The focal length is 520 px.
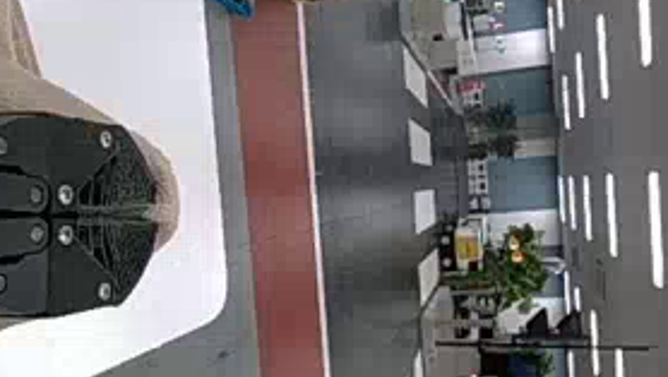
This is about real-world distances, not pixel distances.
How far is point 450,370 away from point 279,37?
22.589 ft

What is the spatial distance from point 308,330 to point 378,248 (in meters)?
1.830

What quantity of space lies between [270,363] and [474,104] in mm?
10781

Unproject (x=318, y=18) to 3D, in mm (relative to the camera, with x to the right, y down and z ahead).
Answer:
(-110, -1153, 3584)

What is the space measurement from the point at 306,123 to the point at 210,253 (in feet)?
8.925

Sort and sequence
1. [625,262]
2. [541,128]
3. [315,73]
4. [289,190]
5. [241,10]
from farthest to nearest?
[541,128]
[625,262]
[315,73]
[289,190]
[241,10]

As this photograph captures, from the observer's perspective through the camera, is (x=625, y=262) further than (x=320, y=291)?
Yes

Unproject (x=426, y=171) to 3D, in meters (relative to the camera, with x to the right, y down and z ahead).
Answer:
(1.380, -0.246, 7.874)

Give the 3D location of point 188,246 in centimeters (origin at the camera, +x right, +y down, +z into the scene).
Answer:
(-13.7, 5.5, 48.9)

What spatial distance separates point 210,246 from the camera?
525mm

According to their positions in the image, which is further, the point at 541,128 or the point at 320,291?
the point at 541,128

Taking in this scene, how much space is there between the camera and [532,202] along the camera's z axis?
39.549ft

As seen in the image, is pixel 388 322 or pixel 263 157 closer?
pixel 263 157

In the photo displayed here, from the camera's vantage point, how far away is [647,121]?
19.405 feet

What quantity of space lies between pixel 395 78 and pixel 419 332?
3.052m

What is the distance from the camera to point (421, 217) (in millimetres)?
7230

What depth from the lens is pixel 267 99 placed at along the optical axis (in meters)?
2.680

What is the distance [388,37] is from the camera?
5.918 metres

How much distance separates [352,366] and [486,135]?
9502 mm

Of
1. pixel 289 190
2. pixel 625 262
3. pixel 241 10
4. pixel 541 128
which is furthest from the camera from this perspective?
pixel 541 128

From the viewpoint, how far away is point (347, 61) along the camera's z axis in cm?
421.8

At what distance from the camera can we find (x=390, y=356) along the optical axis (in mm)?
4837

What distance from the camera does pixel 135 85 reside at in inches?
17.26
